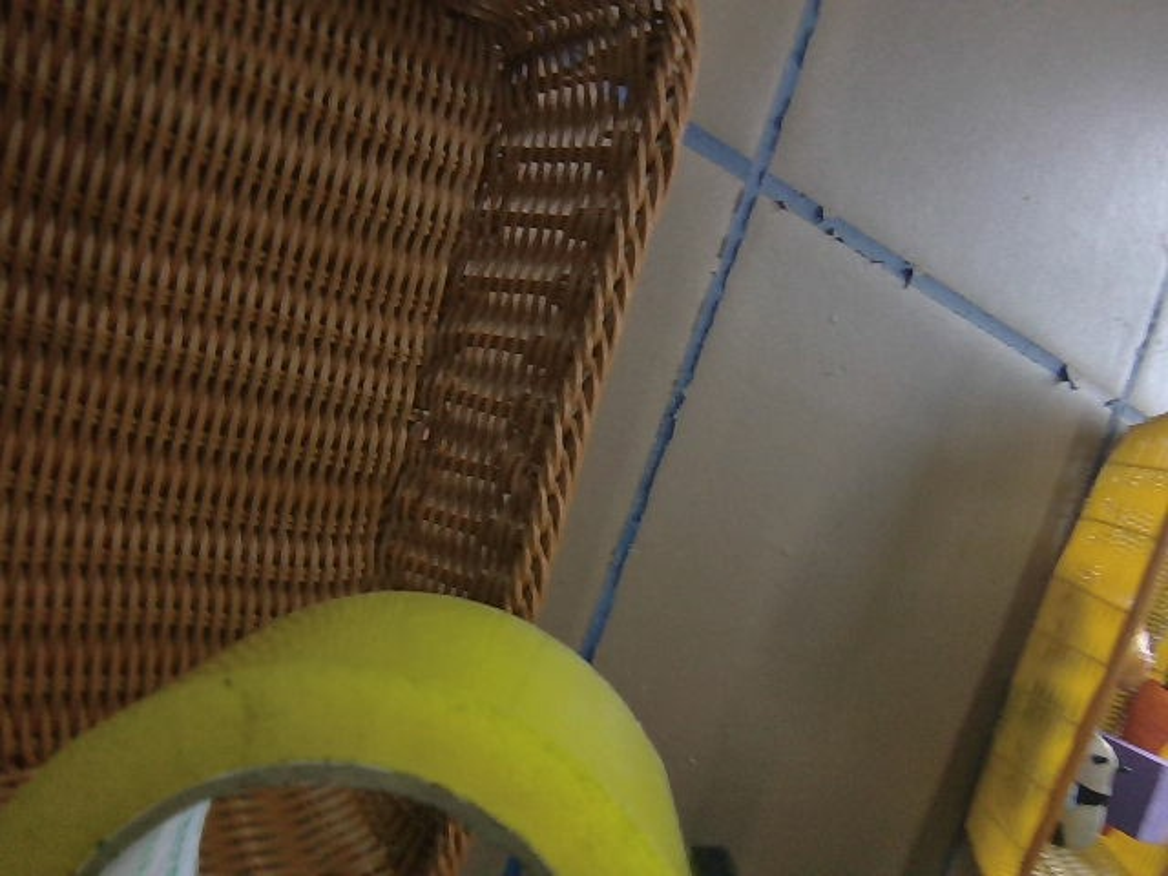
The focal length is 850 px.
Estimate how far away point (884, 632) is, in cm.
53.0
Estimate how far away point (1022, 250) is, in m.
0.513
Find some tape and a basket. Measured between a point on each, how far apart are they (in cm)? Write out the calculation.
Tape: at (440, 701), depth ~ 11.3 cm
Basket: at (322, 241), depth ~ 28.8 cm
Offset in the image plane ~ 12.4 cm
Depth offset = 28.8 - 11.3 = 17.5 cm
Distance = sqrt(offset in the image plane**2 + depth offset**2) = sqrt(12.4**2 + 17.5**2) = 21.4 cm
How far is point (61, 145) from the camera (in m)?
0.243
